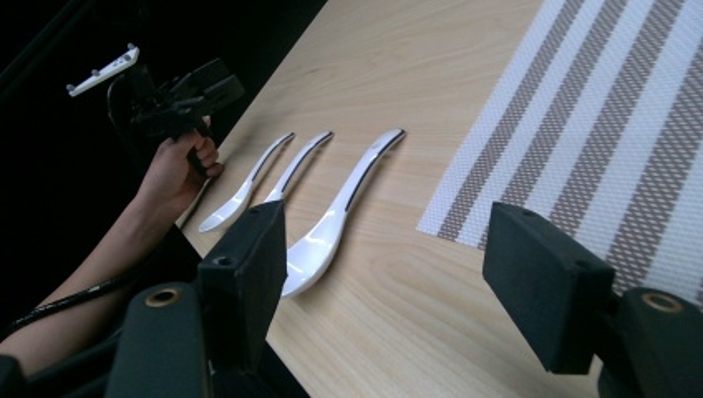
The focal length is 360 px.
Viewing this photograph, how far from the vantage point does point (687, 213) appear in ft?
0.354

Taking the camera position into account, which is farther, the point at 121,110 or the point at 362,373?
the point at 121,110

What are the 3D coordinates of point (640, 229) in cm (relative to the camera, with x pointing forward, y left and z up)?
(11.4, -9.2, -1.0)

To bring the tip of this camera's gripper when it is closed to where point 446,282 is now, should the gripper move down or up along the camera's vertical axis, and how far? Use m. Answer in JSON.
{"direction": "down", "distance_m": 0.029}

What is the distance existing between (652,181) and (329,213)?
155 mm

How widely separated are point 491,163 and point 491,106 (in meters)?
0.040

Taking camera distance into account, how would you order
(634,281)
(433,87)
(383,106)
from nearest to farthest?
(634,281) < (433,87) < (383,106)

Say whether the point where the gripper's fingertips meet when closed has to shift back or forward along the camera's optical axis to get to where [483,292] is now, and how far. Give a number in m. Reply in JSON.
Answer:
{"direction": "forward", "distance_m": 0.026}

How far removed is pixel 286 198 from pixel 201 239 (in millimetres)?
147

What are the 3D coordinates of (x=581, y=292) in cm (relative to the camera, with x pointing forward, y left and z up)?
(6.5, -4.2, -1.7)

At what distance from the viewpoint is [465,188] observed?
17.4 cm

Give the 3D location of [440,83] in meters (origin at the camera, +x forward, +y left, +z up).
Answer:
(0.242, -0.060, 0.077)

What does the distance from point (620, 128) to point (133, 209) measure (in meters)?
0.463

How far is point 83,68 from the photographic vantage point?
929 mm

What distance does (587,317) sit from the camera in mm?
67

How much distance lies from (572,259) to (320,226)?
0.165m

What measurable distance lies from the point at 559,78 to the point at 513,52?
0.147 feet

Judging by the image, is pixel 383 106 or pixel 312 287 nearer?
pixel 312 287

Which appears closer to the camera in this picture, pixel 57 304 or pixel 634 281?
pixel 634 281

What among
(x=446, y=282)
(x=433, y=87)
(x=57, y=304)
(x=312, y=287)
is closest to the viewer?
(x=446, y=282)

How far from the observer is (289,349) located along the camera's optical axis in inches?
7.67

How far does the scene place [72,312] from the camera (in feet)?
1.263

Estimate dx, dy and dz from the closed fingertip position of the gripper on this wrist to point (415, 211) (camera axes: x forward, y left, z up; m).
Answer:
(0.077, -0.025, 0.000)

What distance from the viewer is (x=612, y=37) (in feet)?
0.539

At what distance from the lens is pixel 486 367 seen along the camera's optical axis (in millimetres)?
122

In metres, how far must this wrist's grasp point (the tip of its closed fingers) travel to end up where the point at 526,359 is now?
0.066

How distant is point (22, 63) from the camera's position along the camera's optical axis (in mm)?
826
